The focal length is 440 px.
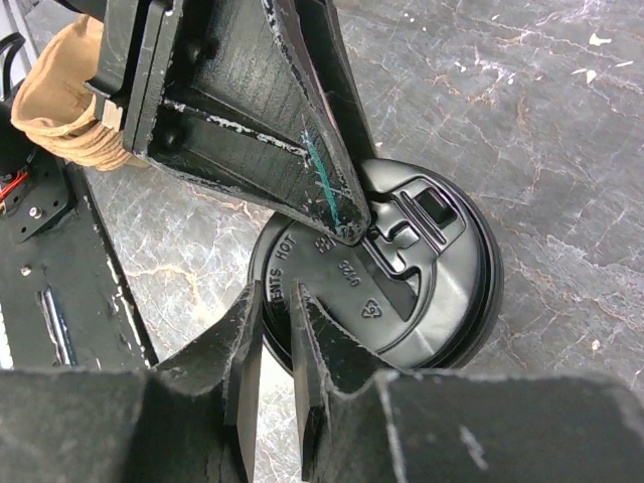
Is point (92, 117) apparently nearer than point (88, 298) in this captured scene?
Yes

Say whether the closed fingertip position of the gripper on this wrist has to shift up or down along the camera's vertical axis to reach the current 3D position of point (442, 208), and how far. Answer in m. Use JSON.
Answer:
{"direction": "up", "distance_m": 0.028}

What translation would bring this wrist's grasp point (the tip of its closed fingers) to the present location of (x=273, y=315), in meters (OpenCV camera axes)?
(-0.002, 0.009, 0.007)

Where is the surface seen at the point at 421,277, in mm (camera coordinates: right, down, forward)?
(32, 12, 146)

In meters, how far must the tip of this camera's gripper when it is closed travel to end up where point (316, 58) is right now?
0.089

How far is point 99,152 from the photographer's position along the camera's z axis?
11.76 inches

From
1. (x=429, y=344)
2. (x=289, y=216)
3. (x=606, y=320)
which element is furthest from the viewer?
(x=606, y=320)

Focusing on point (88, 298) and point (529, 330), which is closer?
point (529, 330)

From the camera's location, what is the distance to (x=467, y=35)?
30.9 centimetres

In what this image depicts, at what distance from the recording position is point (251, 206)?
1.036 feet

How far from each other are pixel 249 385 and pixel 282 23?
0.095 metres

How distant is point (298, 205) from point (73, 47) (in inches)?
11.62

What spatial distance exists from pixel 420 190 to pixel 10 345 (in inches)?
14.30

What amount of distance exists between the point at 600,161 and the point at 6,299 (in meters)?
0.454

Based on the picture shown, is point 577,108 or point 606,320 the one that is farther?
point 577,108

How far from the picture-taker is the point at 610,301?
0.233 meters

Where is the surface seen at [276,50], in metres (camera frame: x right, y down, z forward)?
(-0.014, -0.057, 0.130)

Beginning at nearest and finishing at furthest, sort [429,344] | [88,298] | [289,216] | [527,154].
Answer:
[429,344]
[289,216]
[527,154]
[88,298]

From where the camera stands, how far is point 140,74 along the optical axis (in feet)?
0.423

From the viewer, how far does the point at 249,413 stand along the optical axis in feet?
0.295

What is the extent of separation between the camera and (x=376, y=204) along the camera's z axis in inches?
6.27

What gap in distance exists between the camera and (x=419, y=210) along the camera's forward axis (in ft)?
0.499

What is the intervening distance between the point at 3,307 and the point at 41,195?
0.343ft

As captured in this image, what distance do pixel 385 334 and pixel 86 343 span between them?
27.4cm

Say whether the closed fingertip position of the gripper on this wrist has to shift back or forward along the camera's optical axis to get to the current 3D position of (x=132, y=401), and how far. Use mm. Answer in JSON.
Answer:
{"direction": "back", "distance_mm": 117}

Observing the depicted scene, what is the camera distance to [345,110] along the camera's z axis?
0.172 metres

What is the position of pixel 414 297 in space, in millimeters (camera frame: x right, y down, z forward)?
(29, 18, 144)
